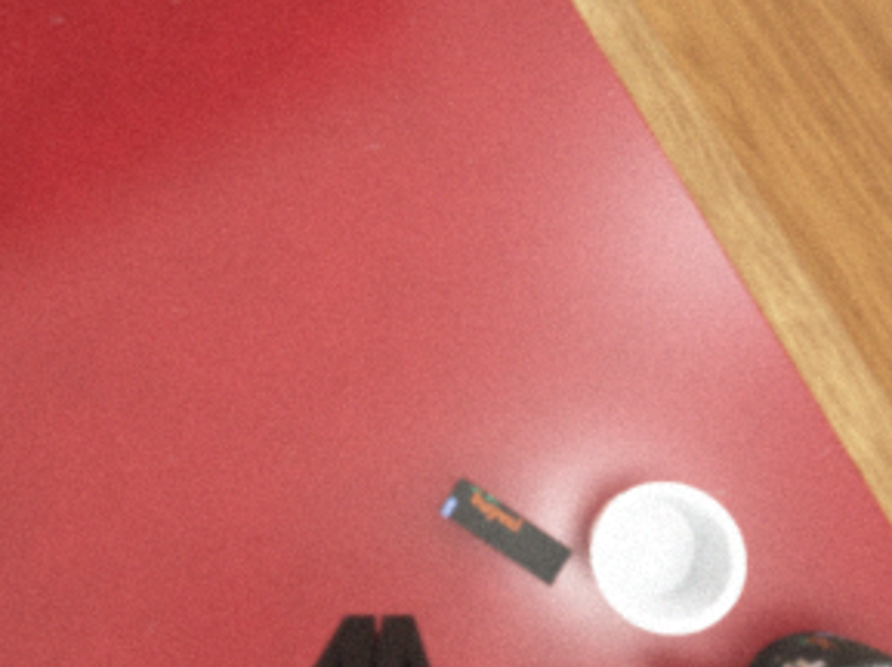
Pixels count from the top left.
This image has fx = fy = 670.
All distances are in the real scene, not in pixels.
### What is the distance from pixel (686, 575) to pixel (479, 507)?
Approx. 10.3 cm

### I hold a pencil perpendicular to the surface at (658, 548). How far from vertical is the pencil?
Approx. 0 deg

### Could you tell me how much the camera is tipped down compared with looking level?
Approx. 76 deg

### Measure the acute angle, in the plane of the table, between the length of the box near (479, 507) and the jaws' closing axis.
Approx. 34 deg

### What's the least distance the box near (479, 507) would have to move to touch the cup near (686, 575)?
Approx. 0.8 cm

